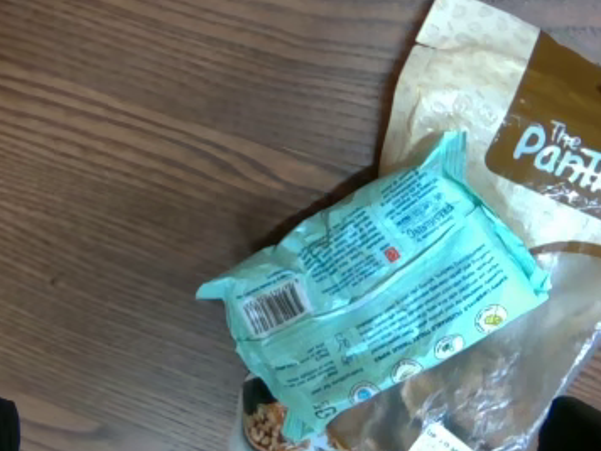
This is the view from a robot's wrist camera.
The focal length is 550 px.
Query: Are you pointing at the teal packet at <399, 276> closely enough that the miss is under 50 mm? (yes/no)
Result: No
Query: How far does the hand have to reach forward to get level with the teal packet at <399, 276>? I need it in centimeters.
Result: About 11.4 cm
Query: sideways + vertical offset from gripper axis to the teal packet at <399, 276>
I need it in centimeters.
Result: Right by 5.0 cm, down by 3.9 cm
